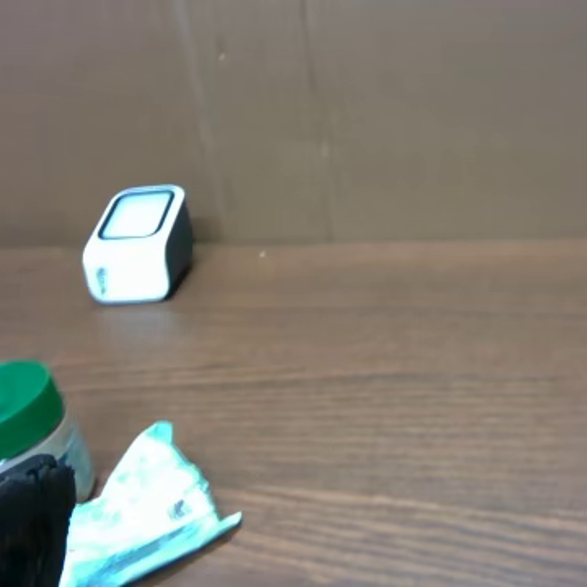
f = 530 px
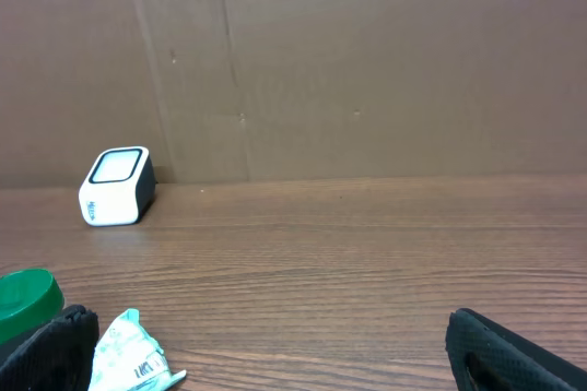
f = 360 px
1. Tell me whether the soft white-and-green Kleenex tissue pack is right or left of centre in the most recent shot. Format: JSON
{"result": "left"}
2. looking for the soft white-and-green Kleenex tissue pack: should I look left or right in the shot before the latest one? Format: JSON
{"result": "left"}
